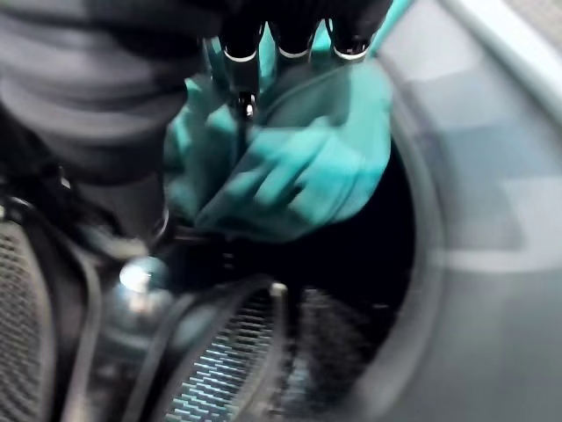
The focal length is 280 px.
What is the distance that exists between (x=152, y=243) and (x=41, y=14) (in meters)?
0.057

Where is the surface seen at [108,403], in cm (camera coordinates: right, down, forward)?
(-3.8, 4.3, 6.7)

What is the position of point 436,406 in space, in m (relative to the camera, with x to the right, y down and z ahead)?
(0.068, 0.073, 0.110)

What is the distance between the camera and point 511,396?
3.73 inches

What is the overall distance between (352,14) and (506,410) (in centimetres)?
13.4

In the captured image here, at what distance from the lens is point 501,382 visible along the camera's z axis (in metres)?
0.098

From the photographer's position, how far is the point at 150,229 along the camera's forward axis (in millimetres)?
78

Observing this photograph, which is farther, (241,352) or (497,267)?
(497,267)

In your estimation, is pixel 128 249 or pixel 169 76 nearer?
pixel 169 76

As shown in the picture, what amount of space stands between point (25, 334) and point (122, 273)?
0.081 ft

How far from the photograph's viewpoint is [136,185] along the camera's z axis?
62 mm

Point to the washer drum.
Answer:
(219, 369)

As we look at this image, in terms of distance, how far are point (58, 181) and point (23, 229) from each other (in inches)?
0.64

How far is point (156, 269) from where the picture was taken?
0.082 m

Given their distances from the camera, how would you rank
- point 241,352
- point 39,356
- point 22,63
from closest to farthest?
point 22,63 → point 39,356 → point 241,352

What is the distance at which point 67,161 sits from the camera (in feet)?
0.164

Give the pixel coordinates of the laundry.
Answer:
[299, 167]

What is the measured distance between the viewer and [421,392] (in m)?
0.117

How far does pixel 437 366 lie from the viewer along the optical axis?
118mm
